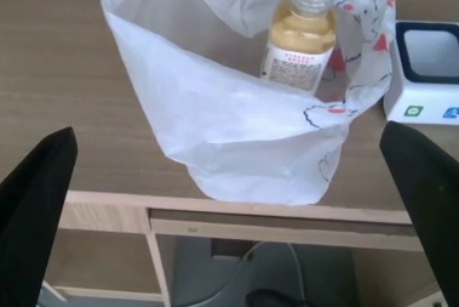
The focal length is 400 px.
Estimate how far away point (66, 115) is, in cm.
47.9
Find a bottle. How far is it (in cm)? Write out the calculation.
Position in the image: (302, 33)
Endpoints: (274, 18), (335, 36)
Size in pixels = sqrt((335 - 274)^2 + (36 - 18)^2) = 64 px
Actual size: about 5.8 cm
Depth = focal length * actual size / size in pixels = 400 * 5.8 / 64 = 36.2 cm
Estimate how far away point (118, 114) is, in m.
0.482
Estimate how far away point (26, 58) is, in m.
0.532
